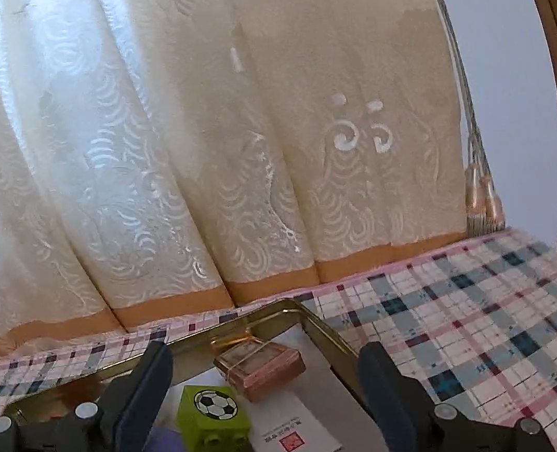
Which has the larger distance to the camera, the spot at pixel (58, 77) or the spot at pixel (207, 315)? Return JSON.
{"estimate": "spot at pixel (207, 315)"}

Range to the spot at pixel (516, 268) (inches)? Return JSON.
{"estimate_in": 11.2}

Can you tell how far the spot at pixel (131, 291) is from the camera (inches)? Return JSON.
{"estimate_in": 13.2}

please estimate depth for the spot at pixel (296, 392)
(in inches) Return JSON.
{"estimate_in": 8.2}

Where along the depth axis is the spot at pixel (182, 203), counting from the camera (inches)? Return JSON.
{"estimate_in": 12.1}

